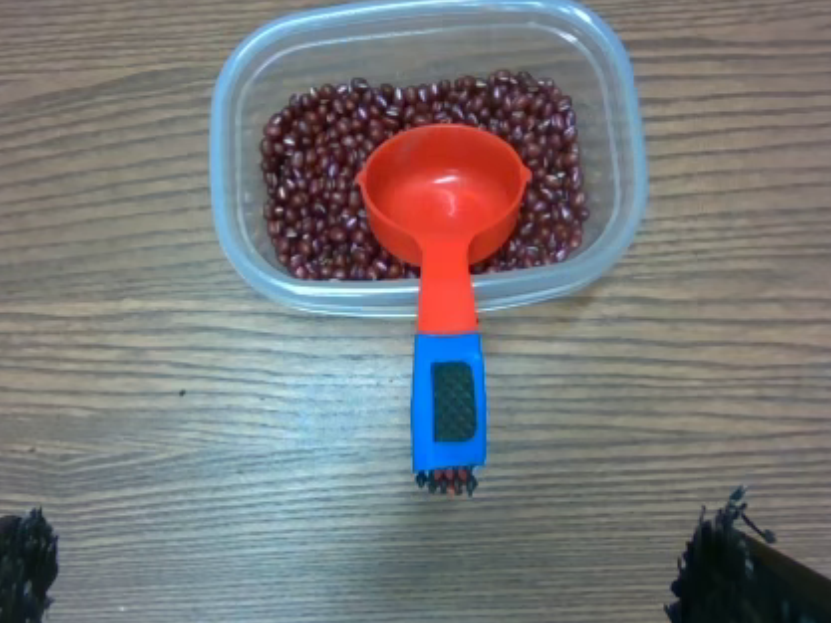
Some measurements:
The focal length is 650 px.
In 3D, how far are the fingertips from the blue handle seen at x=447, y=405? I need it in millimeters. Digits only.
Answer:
107
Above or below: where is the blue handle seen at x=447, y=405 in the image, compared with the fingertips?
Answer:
above
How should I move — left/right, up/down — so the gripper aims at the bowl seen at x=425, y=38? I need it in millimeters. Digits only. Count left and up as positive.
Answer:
[-19, 65]
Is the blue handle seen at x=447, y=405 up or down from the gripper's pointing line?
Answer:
down
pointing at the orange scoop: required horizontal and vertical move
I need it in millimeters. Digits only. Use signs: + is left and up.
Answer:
[-29, 8]
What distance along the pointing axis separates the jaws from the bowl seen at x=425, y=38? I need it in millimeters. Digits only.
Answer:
205
